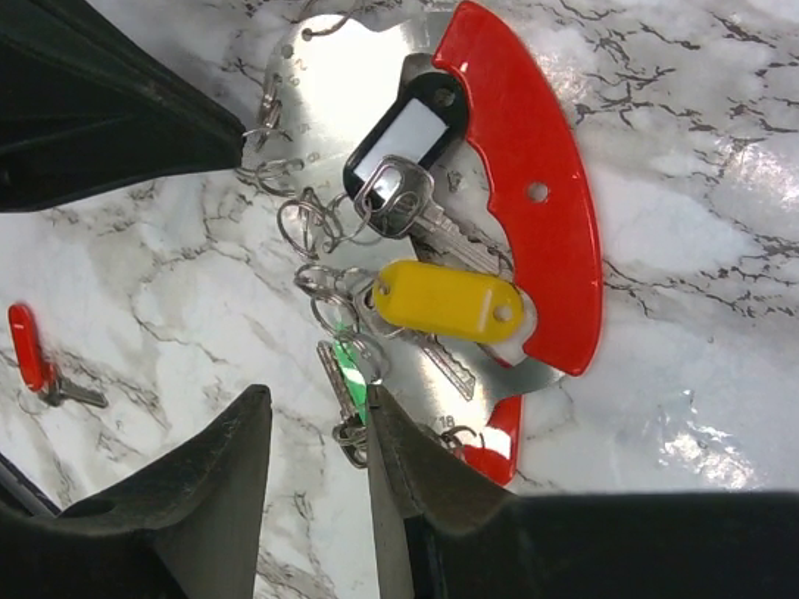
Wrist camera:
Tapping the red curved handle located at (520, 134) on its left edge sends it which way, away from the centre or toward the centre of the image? away from the centre
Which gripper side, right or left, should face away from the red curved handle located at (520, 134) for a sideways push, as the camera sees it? left
